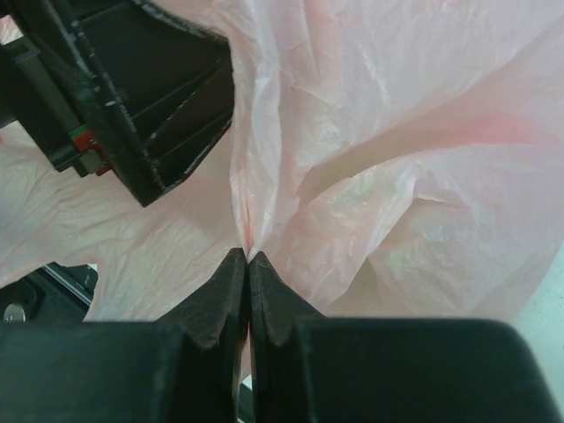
Between the surface at column 367, row 204 and the plastic bag at column 429, row 132, the one that lies farther from the camera is the plastic bag at column 429, row 132.
The plastic bag at column 429, row 132 and the surface at column 22, row 333 are 24 centimeters apart.
The depth of the surface at column 529, row 299 is 23 centimeters.
Along the camera's viewing axis, the surface at column 180, row 139 is 15 centimeters out.
Looking at the surface at column 418, row 171 and the surface at column 213, row 129, what sits nearer the lens is the surface at column 213, row 129.
The surface at column 22, row 333 has a depth from the camera of 3 centimeters.
The range from the camera to the surface at column 386, row 52 is 23 centimeters.
The 3D distance between the surface at column 418, row 171 and the surface at column 180, row 139 comes to 13 centimeters.
